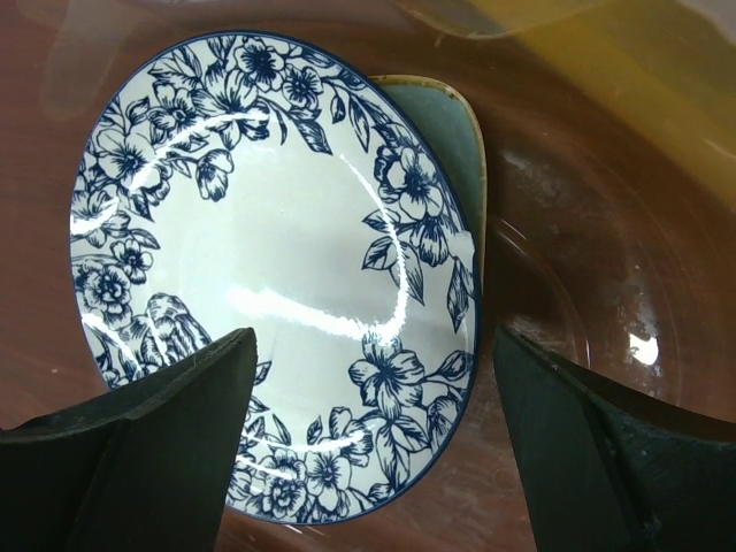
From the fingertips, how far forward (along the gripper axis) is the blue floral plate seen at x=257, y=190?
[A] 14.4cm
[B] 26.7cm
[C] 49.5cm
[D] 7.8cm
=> [D]
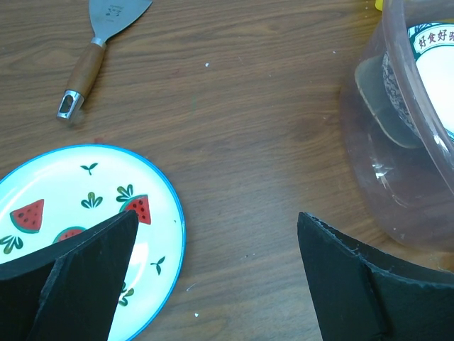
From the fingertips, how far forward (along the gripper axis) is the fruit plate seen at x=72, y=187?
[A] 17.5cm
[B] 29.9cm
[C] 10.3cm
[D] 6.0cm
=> [C]
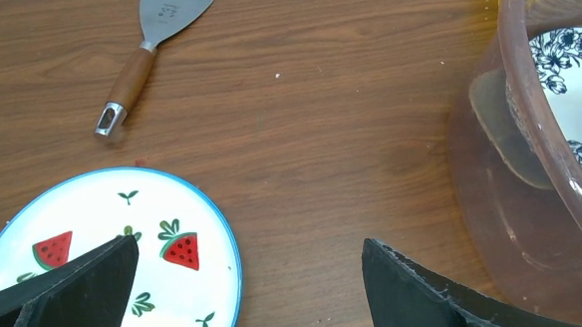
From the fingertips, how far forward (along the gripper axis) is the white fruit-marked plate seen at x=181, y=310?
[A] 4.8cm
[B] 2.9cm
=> [A]
